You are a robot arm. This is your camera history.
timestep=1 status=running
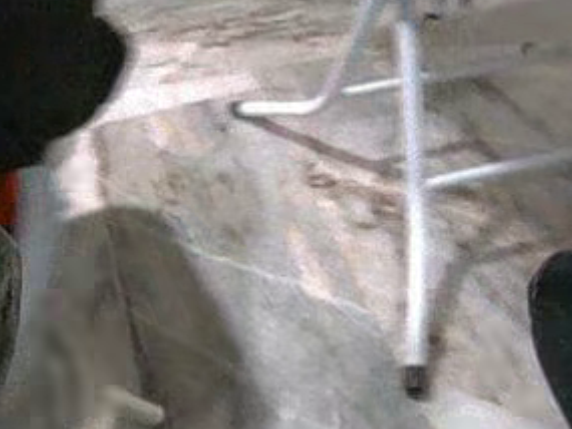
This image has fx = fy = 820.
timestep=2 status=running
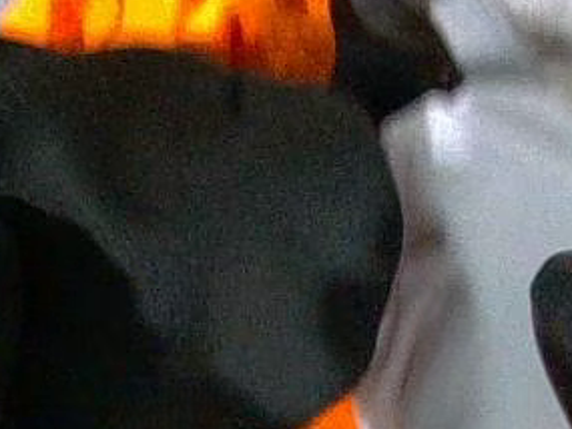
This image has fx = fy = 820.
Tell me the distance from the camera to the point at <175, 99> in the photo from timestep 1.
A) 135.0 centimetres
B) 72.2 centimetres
A
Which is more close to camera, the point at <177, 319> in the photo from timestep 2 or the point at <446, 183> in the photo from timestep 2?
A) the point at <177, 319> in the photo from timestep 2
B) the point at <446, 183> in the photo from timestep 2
A
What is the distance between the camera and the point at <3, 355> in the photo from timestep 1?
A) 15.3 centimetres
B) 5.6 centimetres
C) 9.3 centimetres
C
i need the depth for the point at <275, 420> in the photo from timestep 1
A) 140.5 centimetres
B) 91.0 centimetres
B
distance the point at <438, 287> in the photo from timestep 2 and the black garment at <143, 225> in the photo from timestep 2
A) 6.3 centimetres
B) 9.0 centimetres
A
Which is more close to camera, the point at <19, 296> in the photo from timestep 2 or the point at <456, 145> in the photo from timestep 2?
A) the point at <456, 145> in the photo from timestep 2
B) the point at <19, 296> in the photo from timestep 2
B
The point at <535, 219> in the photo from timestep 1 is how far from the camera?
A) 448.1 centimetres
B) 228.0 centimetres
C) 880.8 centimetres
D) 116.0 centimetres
D
